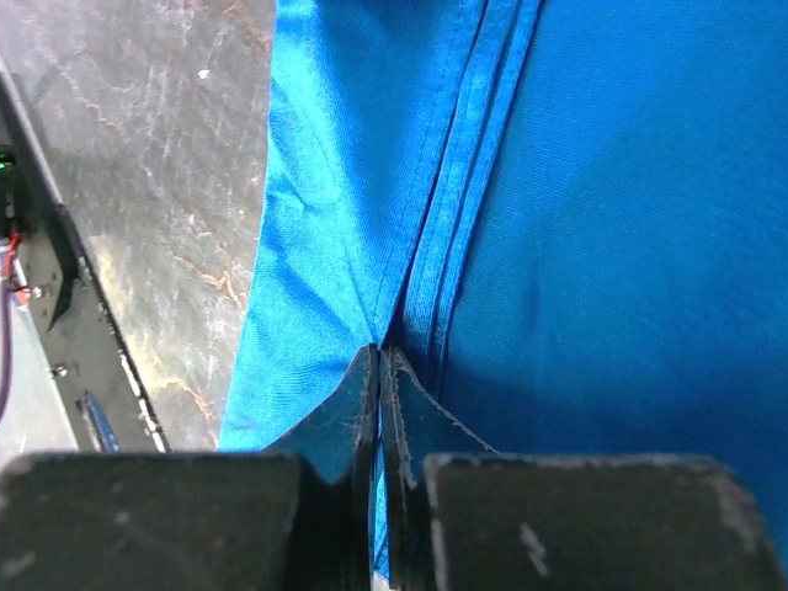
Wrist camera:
Question: How far the fingers are from the cloth at (590, 181)? Tell me briefly.
Answer: The fingertips are 7.2 centimetres from the cloth at (590, 181).

